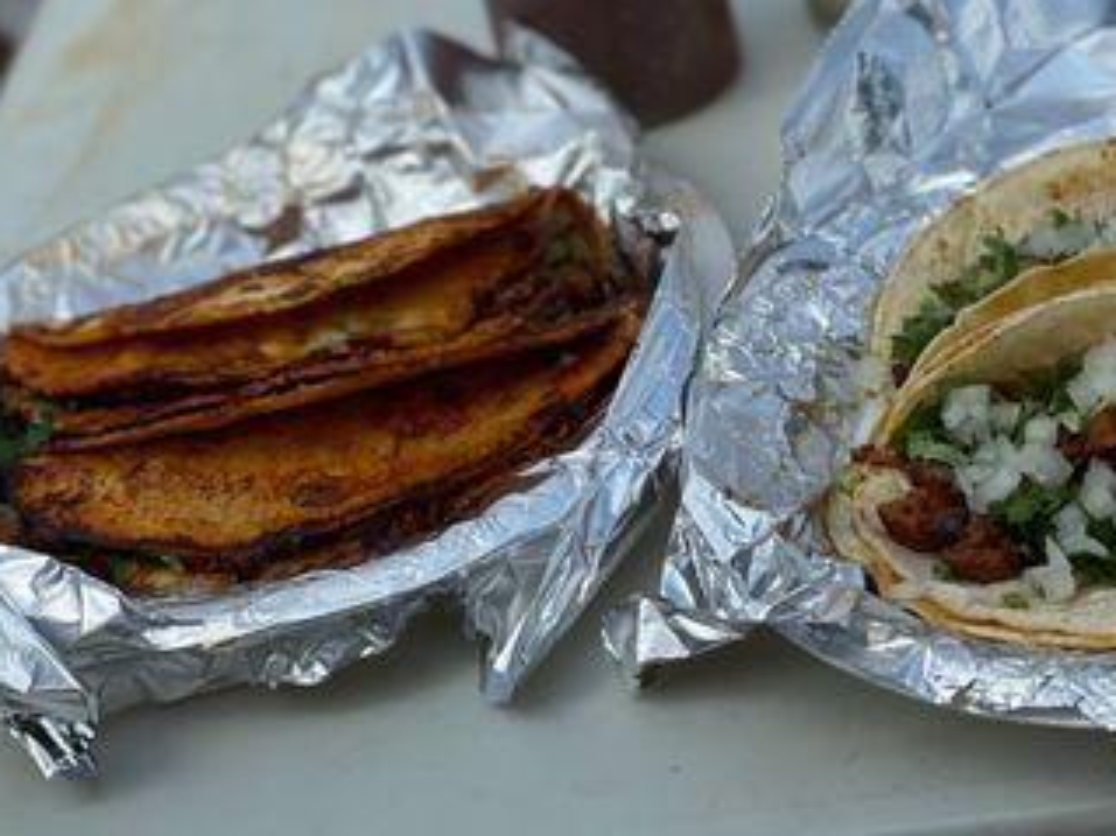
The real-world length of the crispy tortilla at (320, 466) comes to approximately 0.13 metres.
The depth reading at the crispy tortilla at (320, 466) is 0.92 metres.
